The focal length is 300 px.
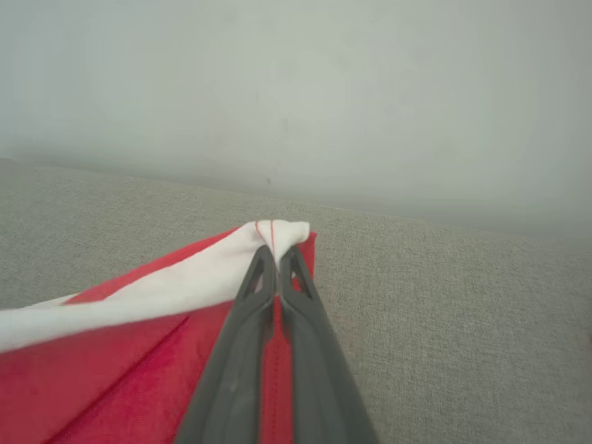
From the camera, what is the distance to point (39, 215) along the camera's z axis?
0.909 ft

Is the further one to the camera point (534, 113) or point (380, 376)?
point (534, 113)

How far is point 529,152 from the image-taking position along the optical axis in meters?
0.303

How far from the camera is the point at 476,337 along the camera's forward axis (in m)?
0.178

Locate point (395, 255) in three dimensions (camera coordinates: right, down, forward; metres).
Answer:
(0.075, 0.025, 0.227)

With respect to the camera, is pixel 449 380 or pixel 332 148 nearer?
pixel 449 380

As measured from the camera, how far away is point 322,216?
0.864 ft

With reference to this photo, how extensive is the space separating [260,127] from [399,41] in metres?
0.168

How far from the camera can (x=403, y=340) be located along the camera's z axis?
0.584 ft

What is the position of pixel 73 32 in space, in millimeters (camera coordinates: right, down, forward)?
(-251, -214, 338)

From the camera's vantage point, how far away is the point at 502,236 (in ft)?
0.786

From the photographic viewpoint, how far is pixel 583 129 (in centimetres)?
27.6

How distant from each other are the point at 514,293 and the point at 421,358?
3.39 inches

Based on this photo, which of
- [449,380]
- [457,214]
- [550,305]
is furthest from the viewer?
[457,214]

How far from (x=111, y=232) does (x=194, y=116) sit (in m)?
0.187

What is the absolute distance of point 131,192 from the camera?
0.301m

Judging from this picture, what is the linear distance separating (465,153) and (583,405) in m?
0.244

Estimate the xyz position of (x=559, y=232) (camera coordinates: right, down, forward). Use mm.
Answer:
(311, 12, 353)

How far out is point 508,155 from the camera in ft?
1.024

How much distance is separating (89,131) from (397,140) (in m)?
0.429

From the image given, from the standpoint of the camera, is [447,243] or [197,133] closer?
[447,243]

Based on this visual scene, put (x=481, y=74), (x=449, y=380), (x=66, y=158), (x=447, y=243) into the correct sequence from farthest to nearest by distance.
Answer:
(x=66, y=158) → (x=481, y=74) → (x=447, y=243) → (x=449, y=380)

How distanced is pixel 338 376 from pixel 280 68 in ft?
1.032
